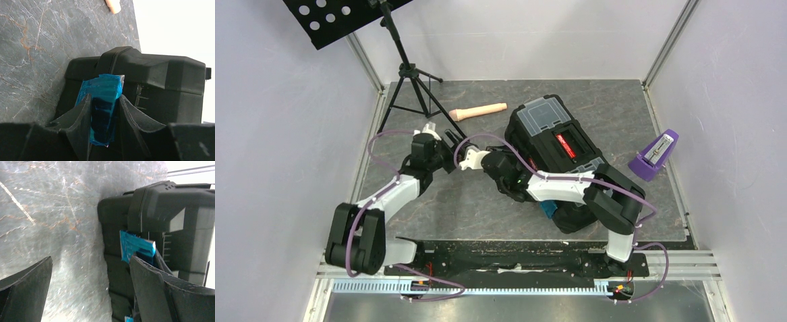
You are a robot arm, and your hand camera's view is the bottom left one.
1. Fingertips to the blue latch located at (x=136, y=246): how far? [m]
0.127 m
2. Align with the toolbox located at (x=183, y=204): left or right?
Right
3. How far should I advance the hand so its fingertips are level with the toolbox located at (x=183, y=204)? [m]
0.097 m
